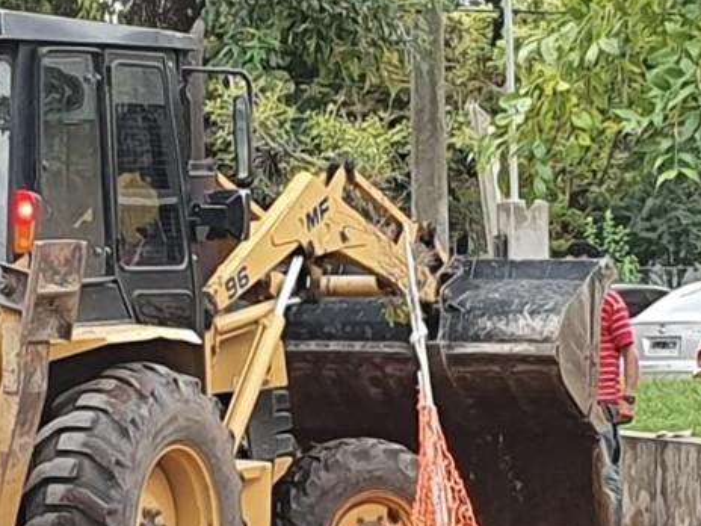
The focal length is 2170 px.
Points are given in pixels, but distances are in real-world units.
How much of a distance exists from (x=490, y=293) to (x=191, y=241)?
8.00ft

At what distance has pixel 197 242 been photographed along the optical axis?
11.0 metres

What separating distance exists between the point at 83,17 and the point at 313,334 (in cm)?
451

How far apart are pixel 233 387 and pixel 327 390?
6.57 ft

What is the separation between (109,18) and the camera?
56.7 ft

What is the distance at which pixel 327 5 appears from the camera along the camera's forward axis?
1458 centimetres

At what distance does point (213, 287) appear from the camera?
11.2 metres

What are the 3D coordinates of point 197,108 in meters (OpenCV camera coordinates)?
(-0.81, -0.82, 11.50)

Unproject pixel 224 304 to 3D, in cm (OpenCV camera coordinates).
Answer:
(-66, 22, 1130)

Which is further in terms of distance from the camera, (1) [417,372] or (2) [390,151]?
(2) [390,151]

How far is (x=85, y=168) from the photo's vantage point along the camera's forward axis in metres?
10.2

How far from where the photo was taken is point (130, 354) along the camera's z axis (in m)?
10.4

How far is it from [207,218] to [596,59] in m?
4.34

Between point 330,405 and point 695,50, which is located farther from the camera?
point 330,405

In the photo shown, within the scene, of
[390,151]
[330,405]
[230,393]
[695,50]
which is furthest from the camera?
[390,151]

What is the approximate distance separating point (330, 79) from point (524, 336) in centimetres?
416

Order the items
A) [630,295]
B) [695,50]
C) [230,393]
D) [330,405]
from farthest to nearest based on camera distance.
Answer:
[630,295]
[330,405]
[230,393]
[695,50]

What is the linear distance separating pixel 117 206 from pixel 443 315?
2855 mm

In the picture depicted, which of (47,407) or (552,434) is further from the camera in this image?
(552,434)

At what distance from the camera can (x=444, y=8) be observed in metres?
17.2

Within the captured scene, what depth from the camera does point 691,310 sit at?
94.0 feet

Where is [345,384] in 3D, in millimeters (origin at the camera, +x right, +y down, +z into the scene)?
(-33, 747, 13300)

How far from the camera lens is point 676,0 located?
657 cm
